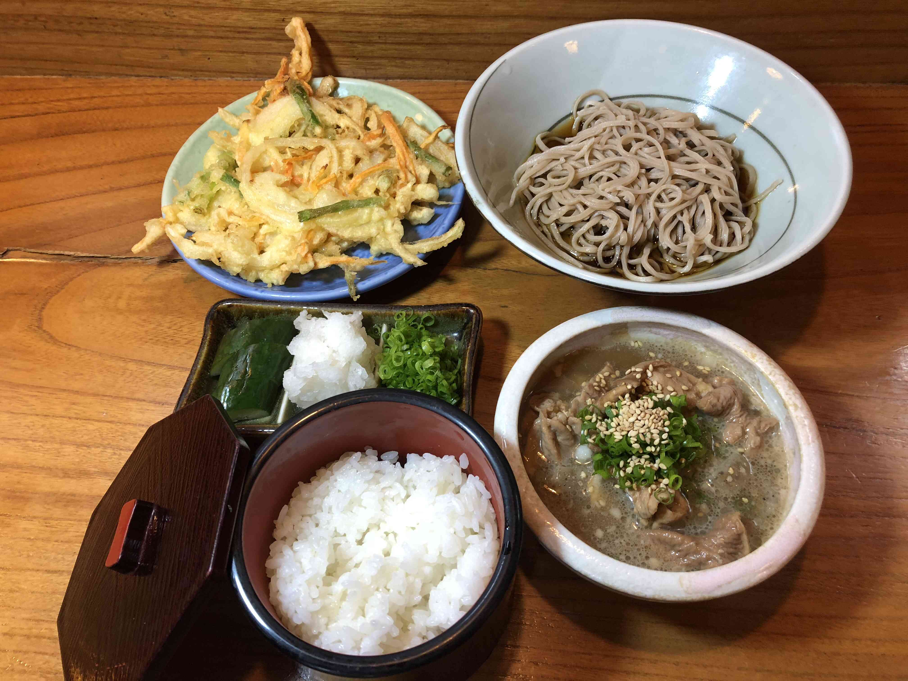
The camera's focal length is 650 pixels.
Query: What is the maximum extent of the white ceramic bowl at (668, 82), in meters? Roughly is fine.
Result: 0.20 meters
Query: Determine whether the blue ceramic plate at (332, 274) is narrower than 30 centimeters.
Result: Yes
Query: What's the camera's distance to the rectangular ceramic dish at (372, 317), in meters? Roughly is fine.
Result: 0.33 meters
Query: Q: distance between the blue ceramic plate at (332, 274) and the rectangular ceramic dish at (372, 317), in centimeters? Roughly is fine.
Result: 5 centimeters
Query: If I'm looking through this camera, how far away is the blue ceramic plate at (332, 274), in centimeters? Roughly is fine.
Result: 36 centimeters
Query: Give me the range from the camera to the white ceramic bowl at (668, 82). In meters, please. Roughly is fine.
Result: 0.35 meters
